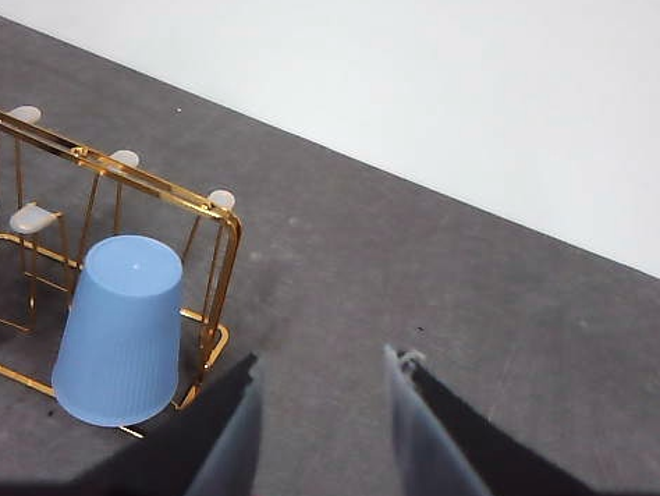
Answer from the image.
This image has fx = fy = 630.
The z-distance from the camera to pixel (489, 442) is 9.3 cm.
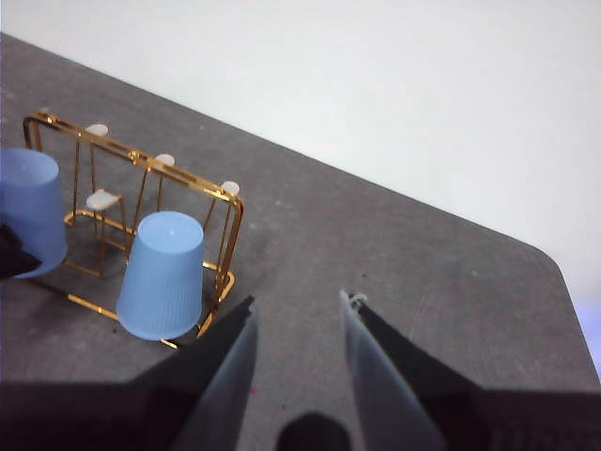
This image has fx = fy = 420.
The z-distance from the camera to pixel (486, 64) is 68.9 cm.
